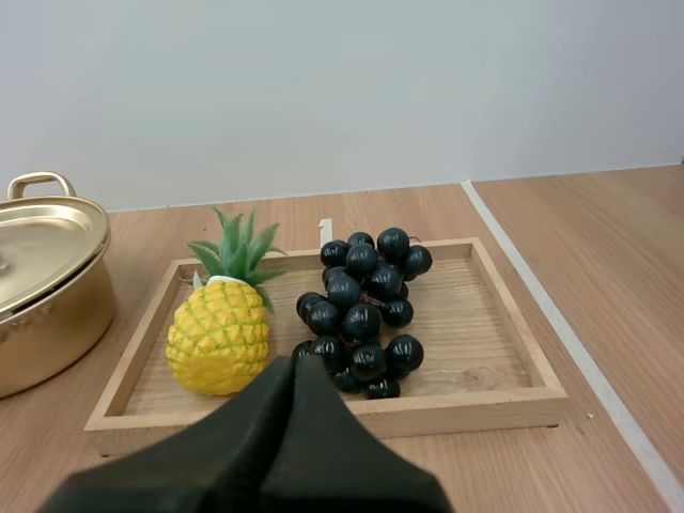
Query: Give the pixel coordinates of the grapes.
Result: (363,311)
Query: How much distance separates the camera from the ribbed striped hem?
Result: I don't see any ribbed striped hem in this image.
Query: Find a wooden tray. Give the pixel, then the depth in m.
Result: (513,412), 0.221 meters
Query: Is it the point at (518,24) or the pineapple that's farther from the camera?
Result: the point at (518,24)
